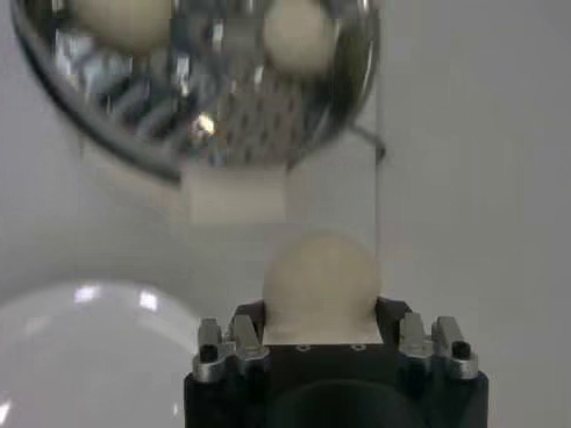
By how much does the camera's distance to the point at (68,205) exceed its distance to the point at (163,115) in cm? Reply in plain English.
The point at (68,205) is farther by 9.0 cm.

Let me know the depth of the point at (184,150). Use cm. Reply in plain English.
34.3 cm or so.

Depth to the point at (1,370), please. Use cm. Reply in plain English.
Around 38.0 cm.

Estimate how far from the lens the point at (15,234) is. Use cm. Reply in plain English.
40.7 cm.

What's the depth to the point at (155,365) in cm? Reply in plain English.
About 43.6 cm from the camera.

